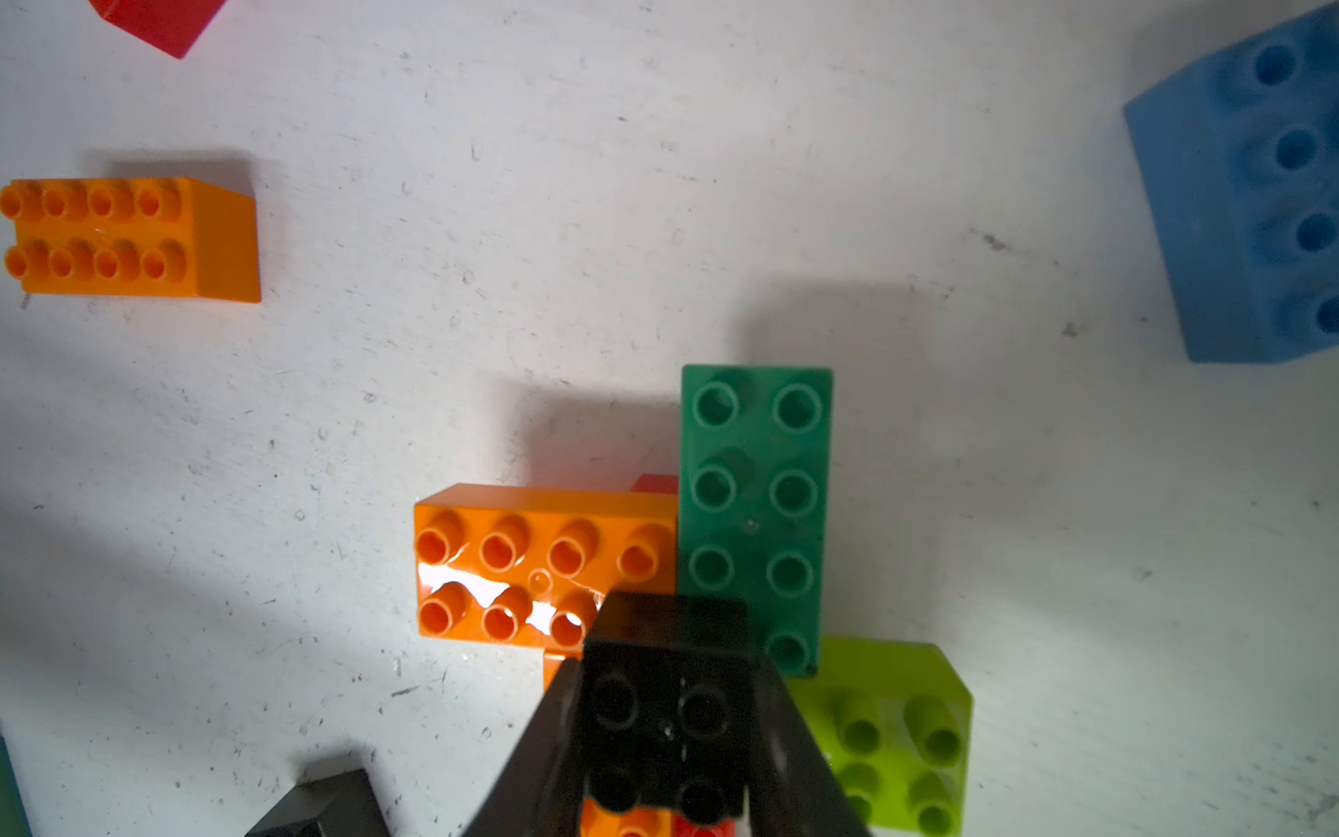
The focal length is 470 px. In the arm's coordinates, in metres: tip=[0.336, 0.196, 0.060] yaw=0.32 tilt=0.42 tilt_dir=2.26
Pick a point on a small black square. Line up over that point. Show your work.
Small black square: at (667, 730)
Going straight down, the gripper lands at: (668, 681)
Offset right in the image ~ 0.002 m
Offset up in the image ~ -0.001 m
Image right, in the arm's axes = (cos(yaw), sin(yaw)) = (cos(0.32), sin(0.32)) = (0.949, 0.315)
Image up, in the arm's axes = (-sin(yaw), cos(yaw)) = (-0.315, 0.949)
Move = offset right * image right + offset up * image up = 0.002 * (0.949, 0.315) + (-0.001) * (-0.315, 0.949) = (0.002, 0.000) m
Target = tip + move = (0.336, 0.196) + (0.002, 0.000) = (0.338, 0.196) m
Length of the move = sqrt(0.002**2 + 0.000**2) = 0.002 m
Already lined up (within 0.02 m)? 0.002 < 0.02, so yes
